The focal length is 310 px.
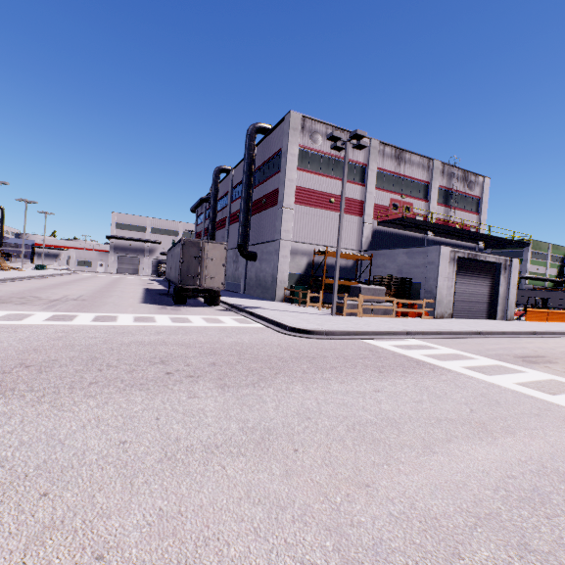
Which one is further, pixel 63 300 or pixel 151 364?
pixel 63 300

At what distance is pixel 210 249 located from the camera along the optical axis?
18.6 metres

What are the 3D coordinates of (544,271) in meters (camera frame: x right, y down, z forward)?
(60.05, -2.53, 72.07)

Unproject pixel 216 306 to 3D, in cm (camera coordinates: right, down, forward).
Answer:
(-423, 149, 2013)

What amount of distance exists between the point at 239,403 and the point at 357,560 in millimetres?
3028

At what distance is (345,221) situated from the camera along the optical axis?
27346 mm

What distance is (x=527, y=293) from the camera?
5456cm

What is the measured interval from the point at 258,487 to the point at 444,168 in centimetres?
3631

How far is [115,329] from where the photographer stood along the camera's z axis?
33.7ft

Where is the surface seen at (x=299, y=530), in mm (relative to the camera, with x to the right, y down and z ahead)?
(139, 2087, 2636)

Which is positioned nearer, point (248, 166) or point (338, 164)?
point (338, 164)

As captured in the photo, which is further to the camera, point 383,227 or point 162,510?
point 383,227

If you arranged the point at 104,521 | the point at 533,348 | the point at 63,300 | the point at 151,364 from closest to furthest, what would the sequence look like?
the point at 104,521 < the point at 151,364 < the point at 533,348 < the point at 63,300

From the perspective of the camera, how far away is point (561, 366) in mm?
10193

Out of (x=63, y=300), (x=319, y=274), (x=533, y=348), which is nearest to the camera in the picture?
(x=533, y=348)

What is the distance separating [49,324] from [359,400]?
10087mm

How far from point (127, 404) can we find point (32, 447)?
4.39 ft

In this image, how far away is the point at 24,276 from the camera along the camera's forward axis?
30.7m

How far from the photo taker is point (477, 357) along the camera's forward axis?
34.4 ft

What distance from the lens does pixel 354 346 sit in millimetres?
10778

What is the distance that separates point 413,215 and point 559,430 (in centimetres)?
2839

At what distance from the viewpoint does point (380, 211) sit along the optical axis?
2846cm

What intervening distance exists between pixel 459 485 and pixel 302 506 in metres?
1.85
